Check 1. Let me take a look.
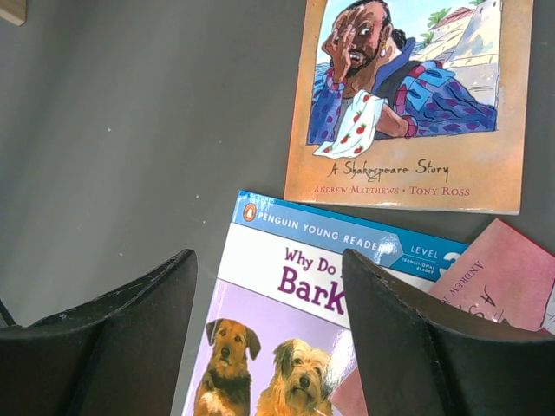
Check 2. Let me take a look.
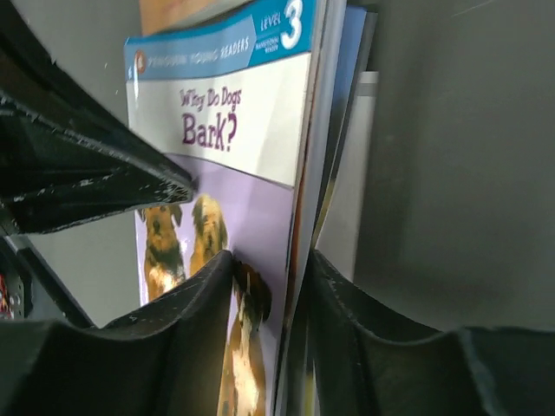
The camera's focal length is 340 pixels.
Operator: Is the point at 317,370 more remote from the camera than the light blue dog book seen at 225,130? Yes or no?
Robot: no
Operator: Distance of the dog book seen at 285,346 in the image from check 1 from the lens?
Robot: about 21.2 centimeters
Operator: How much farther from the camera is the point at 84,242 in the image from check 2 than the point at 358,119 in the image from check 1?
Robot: 9.6 centimeters
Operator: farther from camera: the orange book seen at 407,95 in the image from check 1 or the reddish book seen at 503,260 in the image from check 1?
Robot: the orange book
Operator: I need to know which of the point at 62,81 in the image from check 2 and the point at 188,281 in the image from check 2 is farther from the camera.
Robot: the point at 62,81 in the image from check 2
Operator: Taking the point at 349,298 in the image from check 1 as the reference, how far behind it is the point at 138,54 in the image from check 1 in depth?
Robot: about 17.7 centimeters
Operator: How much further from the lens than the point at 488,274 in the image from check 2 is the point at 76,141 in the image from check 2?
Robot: about 2.5 centimeters
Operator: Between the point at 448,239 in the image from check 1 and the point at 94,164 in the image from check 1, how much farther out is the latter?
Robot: about 14.2 centimeters
